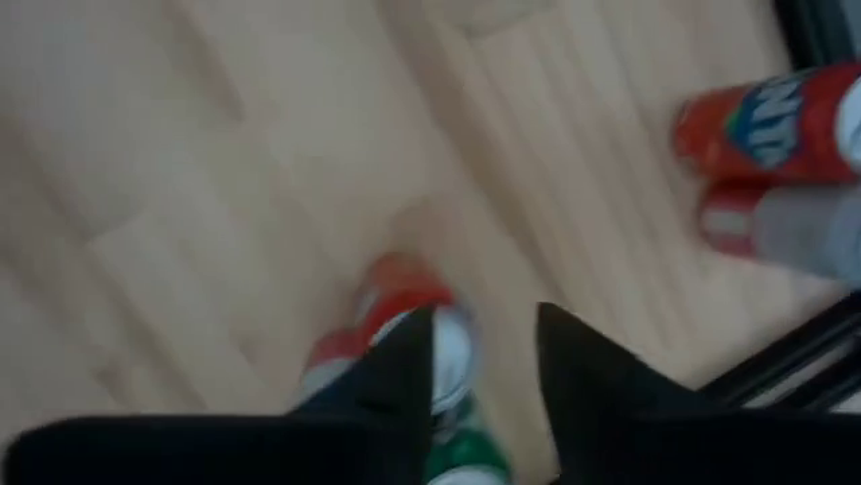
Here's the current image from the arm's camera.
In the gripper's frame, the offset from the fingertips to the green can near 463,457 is 4 mm to the right, 127 mm down and 77 mm forward.
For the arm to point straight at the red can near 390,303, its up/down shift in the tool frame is 49 mm down.
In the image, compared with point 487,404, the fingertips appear higher.
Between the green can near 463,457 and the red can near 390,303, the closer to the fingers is the red can.
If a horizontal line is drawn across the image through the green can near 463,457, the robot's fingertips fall above it.
